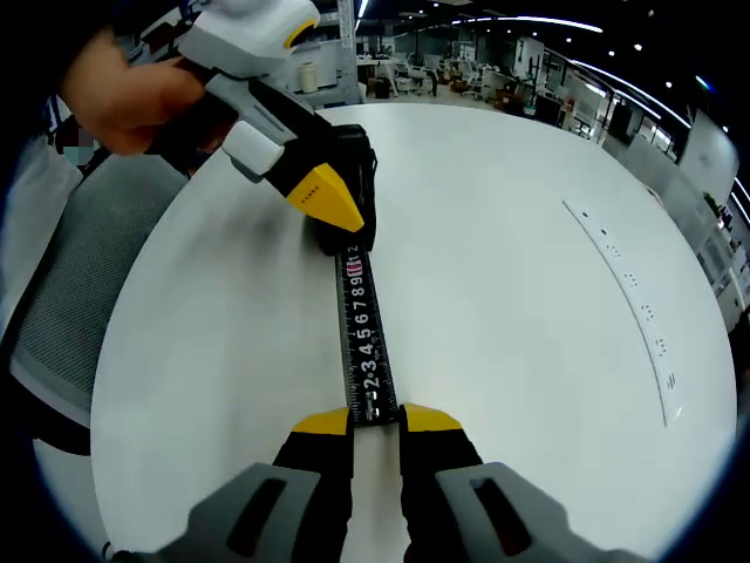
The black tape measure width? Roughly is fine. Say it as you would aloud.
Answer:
twenty-three millimetres
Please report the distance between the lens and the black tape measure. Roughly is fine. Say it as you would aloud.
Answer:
one hundred fourteen millimetres
